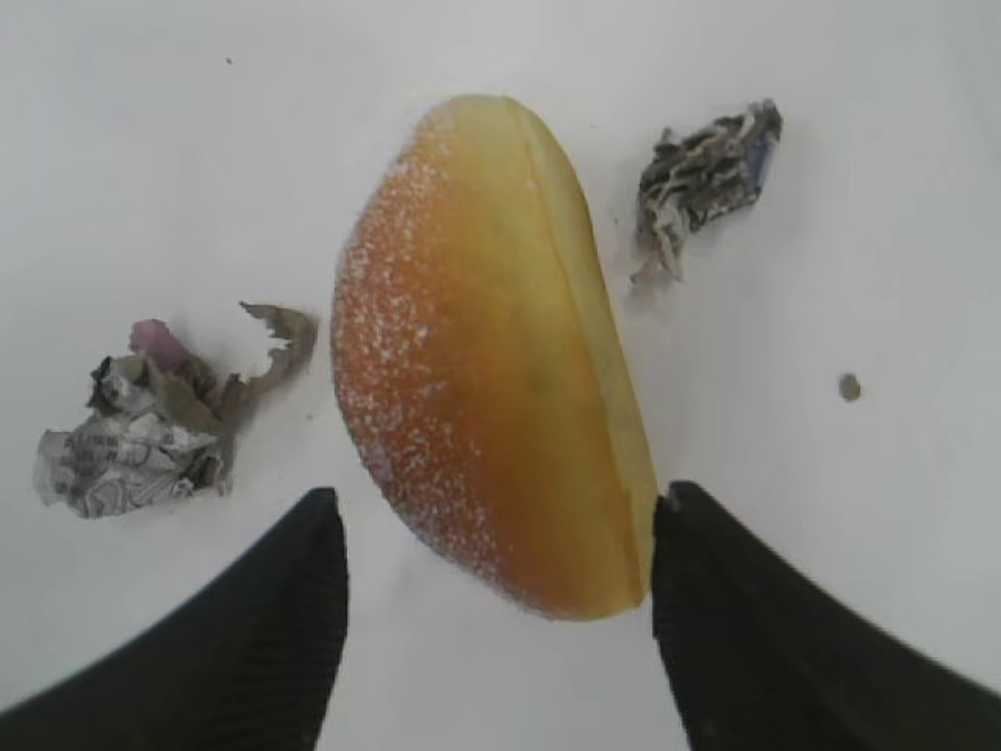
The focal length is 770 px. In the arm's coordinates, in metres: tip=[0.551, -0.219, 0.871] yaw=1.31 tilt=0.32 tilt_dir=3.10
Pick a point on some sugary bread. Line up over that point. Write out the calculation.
Sugary bread: pixel (485, 346)
Going straight down, the gripper lands at: (503, 464)
Offset right in the picture ≈ -0.004 m
Offset up in the picture ≈ 0.023 m
Picture right, in the arm's axes = (cos(yaw), sin(yaw)) = (cos(1.31), sin(1.31)) = (0.258, 0.966)
Picture up, in the arm's axes = (-sin(yaw), cos(yaw)) = (-0.966, 0.258)
Move = offset right * picture right + offset up * picture up = -0.004 * (0.258, 0.966) + 0.023 * (-0.966, 0.258) = (-0.023, 0.002) m
Goal = tip + move = (0.551, -0.219) + (-0.023, 0.002) = (0.528, -0.217) m
Distance to move = sqrt((-0.023)^2 + 0.002^2) = 0.023 m
Lined up to begin with (within 0.02 m)? 0.023 >= 0.02, so no
